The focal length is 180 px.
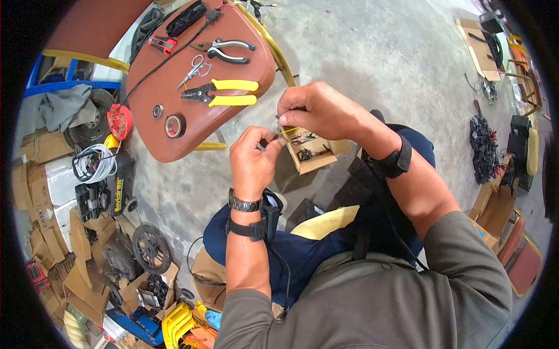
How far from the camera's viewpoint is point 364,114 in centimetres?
21.7

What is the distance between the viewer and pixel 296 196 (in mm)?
835

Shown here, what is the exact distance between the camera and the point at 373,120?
21.9 centimetres

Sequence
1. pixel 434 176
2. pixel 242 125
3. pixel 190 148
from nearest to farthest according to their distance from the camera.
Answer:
1. pixel 434 176
2. pixel 190 148
3. pixel 242 125

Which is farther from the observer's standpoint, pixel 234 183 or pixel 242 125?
pixel 242 125

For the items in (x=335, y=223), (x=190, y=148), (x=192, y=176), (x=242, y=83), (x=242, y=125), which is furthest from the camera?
(x=192, y=176)

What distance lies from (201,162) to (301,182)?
525 millimetres

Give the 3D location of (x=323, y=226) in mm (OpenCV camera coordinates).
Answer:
(125, 157, 544)

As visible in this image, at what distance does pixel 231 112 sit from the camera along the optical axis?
33.2 cm

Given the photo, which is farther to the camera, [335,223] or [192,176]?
[192,176]

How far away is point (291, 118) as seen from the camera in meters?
0.253

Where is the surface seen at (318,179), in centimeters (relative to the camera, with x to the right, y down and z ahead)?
(15.4, 1.1, 78.8)

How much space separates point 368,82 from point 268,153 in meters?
0.653

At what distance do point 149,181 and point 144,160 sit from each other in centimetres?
14.5

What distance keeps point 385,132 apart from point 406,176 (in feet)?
0.246

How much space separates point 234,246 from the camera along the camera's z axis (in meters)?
0.308

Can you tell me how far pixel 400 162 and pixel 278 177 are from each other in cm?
64.8

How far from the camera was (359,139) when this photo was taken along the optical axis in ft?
0.735

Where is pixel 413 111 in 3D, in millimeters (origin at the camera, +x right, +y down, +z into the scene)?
(614, -314, 642)

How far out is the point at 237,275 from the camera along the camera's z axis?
30.1 centimetres

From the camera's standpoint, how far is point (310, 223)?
57.0 cm

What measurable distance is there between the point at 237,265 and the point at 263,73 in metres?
0.366
